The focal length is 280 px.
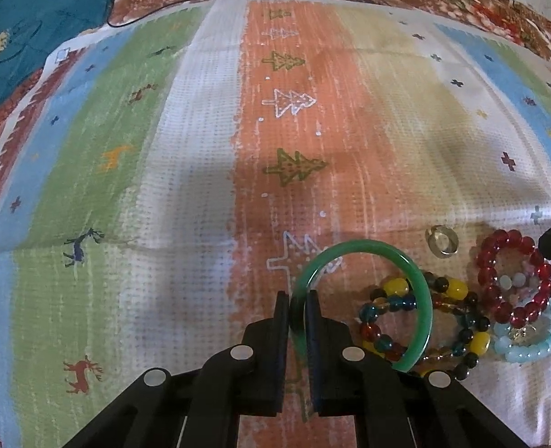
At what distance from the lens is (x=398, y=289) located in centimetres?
13.5

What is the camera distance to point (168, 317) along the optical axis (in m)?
0.13

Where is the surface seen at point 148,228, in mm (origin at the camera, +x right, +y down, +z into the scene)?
(-76, 2, 154)

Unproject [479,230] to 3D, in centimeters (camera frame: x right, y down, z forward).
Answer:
(13.3, 0.3, 14.7)

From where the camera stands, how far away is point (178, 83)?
0.22 metres

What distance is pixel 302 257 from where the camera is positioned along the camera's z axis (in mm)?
148

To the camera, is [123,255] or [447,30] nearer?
[123,255]

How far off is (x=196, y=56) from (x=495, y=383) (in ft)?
1.20

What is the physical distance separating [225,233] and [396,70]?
9.02 inches

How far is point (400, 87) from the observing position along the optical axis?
0.705 ft

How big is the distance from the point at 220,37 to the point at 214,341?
301 mm

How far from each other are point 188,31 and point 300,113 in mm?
218

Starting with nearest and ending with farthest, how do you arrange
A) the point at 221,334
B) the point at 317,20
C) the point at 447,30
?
1. the point at 221,334
2. the point at 317,20
3. the point at 447,30

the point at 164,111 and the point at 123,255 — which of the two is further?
the point at 164,111

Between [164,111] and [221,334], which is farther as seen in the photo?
[164,111]

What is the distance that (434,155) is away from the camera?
176 millimetres

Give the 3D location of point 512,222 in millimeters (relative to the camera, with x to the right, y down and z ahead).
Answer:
(170, -3, 147)

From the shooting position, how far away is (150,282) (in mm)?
139

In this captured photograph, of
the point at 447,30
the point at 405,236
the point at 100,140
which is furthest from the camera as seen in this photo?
the point at 447,30

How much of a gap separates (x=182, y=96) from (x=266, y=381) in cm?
22.2

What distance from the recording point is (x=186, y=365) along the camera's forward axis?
12.0 cm

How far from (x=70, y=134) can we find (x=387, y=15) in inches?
17.67

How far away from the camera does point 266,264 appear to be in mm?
146
